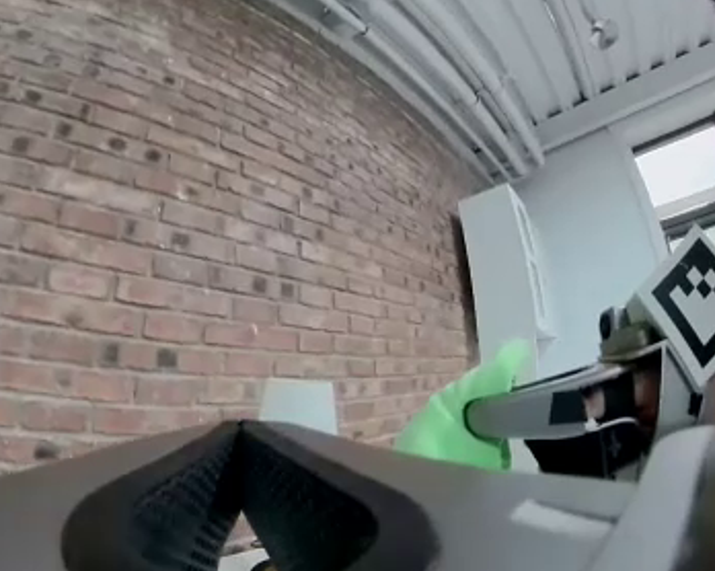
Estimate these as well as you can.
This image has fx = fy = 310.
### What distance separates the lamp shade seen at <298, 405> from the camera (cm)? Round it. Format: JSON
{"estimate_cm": 47}

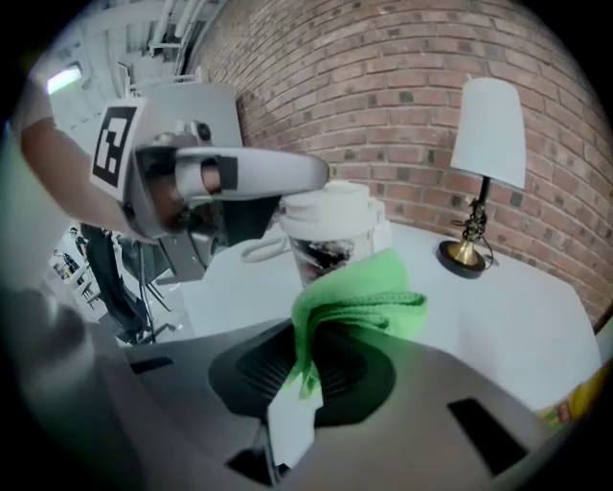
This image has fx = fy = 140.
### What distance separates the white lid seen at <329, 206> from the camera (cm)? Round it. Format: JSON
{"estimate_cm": 8}

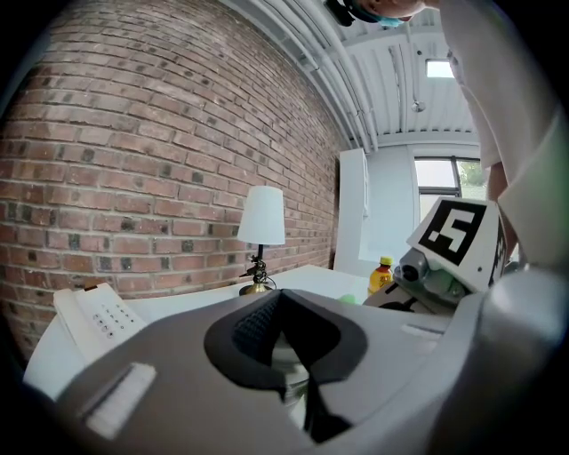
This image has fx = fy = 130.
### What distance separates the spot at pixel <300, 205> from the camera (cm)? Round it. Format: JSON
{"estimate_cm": 92}

